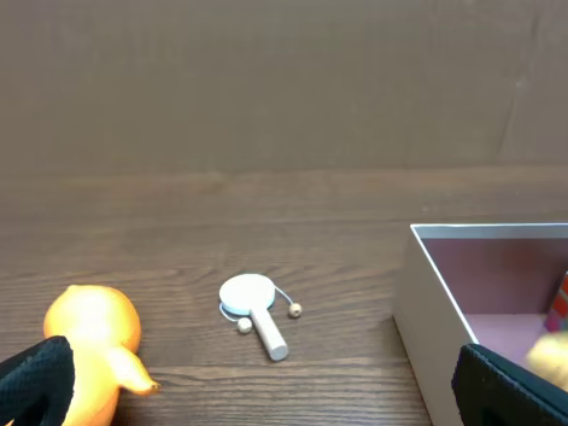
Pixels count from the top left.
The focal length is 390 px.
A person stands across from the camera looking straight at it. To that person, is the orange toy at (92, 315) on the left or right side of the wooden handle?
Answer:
Right
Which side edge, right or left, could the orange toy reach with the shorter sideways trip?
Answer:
Left
